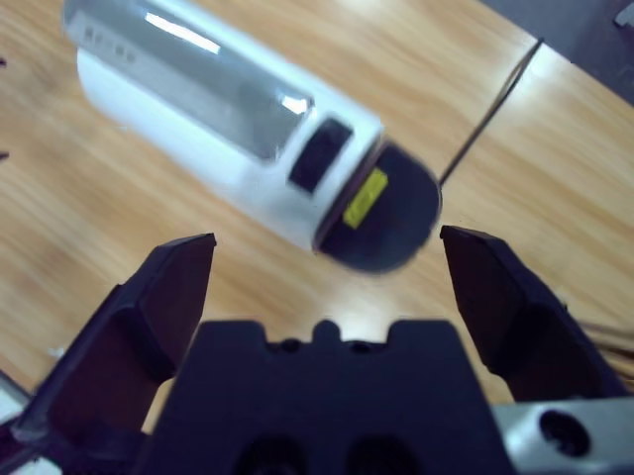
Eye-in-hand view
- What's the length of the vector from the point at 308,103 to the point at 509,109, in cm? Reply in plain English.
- A string stretched from the point at 308,103 to the point at 509,109 would measure 35.4 centimetres.
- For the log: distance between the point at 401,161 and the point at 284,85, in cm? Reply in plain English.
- From the point at 401,161 to the point at 284,85 it is 10.0 centimetres.
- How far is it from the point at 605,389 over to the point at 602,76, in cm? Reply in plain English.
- Measured point to point, the point at 605,389 and the point at 602,76 are 175.8 centimetres apart.
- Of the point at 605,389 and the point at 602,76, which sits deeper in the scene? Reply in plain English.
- Between the point at 605,389 and the point at 602,76, the more distant from the lens is the point at 602,76.
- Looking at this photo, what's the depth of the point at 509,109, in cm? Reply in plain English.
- Seen from the camera, the point at 509,109 lies at a depth of 39.3 centimetres.
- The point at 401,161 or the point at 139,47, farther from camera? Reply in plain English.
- Out of the point at 401,161 and the point at 139,47, the one further from the camera is the point at 401,161.
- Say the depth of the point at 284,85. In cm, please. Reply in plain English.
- The point at 284,85 sits 17.4 centimetres from the camera.
